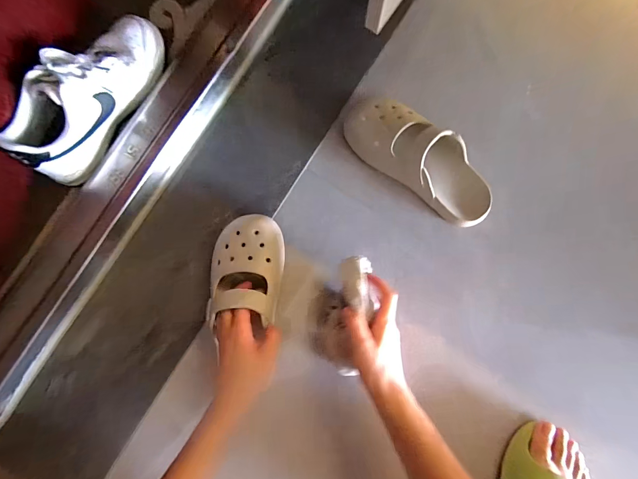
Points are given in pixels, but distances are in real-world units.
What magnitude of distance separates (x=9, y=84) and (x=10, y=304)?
0.307 m

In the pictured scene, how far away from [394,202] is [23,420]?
2.109 ft

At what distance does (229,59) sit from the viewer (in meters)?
0.497

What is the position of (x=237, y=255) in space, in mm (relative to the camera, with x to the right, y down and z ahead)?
(-113, 23, 441)

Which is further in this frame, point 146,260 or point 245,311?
point 146,260

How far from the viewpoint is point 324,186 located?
1.666 ft

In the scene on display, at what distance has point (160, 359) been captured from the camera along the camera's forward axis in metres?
0.479

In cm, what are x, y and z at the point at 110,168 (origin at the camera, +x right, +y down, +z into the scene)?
(-31.2, -10.5, 48.0)

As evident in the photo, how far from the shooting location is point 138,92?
0.494m

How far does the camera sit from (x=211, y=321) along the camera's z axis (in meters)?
0.411

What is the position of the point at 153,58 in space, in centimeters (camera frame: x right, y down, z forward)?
(-25.3, -27.7, 49.9)

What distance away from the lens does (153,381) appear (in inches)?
18.75

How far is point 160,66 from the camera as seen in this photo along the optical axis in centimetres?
51.1

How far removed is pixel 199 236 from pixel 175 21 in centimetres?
37.2

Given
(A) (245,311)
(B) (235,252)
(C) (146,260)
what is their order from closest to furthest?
(A) (245,311)
(B) (235,252)
(C) (146,260)

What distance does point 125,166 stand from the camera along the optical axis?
480mm

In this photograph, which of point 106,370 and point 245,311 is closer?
point 245,311

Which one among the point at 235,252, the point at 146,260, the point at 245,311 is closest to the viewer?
the point at 245,311

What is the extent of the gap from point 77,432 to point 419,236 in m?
0.593

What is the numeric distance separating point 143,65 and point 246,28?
6.50 inches

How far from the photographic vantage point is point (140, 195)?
1.575 ft

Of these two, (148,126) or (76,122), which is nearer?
(76,122)

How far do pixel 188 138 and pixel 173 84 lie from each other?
0.269 ft
